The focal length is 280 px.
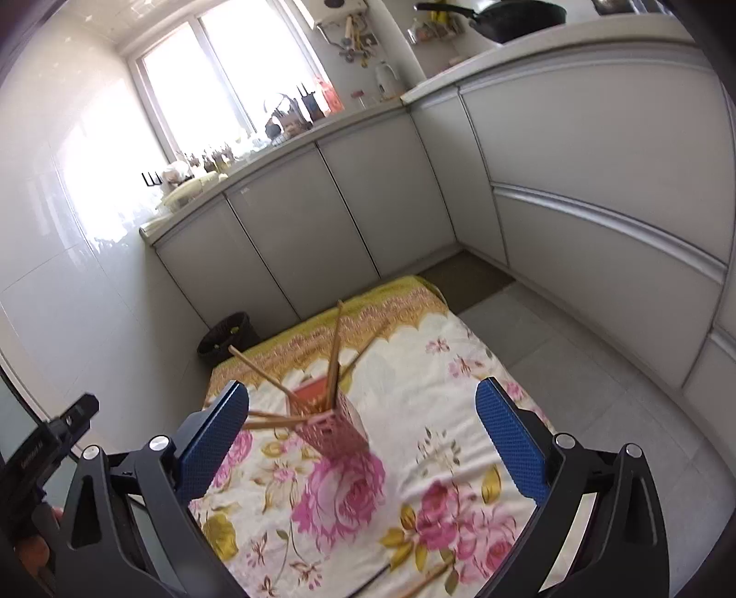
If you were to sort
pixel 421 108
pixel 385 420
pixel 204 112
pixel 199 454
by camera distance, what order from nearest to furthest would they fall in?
pixel 199 454
pixel 385 420
pixel 421 108
pixel 204 112

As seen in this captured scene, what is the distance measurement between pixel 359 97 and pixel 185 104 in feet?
3.656

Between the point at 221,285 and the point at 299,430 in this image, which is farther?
the point at 221,285

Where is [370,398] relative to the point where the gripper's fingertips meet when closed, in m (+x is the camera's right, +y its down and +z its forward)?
(0.012, 0.118, 0.321)

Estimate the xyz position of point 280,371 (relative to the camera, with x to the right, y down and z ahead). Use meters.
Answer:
(-0.181, 0.148, 0.594)

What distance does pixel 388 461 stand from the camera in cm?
34.2

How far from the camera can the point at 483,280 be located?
3.567ft

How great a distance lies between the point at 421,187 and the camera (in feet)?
3.652

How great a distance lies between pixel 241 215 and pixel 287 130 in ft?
2.025

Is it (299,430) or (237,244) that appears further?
(237,244)

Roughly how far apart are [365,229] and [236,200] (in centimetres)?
53.9

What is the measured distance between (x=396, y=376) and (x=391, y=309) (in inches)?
7.26

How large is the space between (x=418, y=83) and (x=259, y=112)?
945 millimetres

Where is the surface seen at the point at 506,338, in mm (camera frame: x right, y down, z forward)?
(449, 106, 804)

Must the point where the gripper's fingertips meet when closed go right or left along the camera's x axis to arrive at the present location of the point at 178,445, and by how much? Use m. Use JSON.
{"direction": "left", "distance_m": 0.058}

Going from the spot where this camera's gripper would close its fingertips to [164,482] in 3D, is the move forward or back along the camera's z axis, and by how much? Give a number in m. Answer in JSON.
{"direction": "back", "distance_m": 0.082}

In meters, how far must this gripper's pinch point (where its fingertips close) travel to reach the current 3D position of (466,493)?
0.252

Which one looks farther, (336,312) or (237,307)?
(237,307)

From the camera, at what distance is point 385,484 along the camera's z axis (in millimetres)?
314

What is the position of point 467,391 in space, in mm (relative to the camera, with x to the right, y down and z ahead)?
(151, 127, 379)

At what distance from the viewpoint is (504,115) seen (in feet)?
1.714

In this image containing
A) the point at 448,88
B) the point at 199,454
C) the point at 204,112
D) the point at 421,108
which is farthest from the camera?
the point at 204,112

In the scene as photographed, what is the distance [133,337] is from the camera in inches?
26.69

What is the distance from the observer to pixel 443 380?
16.35 inches

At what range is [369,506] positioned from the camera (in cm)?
29.3

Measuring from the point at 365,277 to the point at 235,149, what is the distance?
1100 mm

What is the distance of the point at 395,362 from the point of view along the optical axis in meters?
0.492
